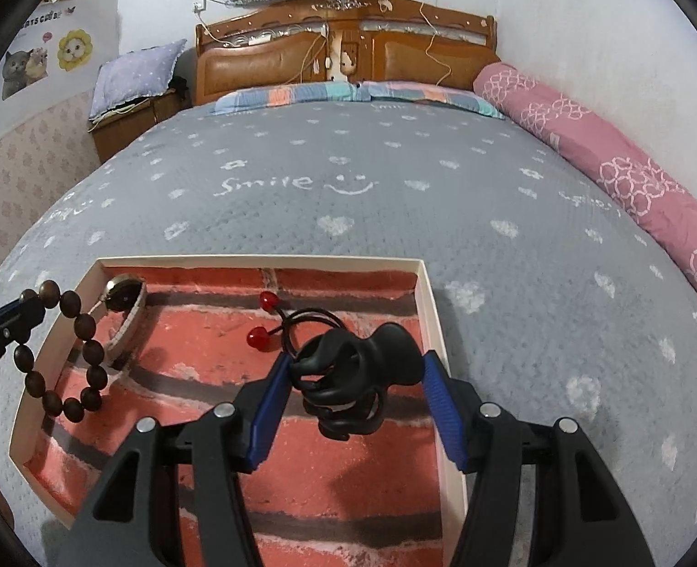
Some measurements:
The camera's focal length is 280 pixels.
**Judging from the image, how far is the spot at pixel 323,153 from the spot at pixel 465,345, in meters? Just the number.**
0.424

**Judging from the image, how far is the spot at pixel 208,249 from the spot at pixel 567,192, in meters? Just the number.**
0.611

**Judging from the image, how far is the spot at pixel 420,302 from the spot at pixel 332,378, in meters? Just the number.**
0.122

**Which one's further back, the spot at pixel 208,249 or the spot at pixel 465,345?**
spot at pixel 208,249

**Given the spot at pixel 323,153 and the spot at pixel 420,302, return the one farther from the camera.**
spot at pixel 323,153

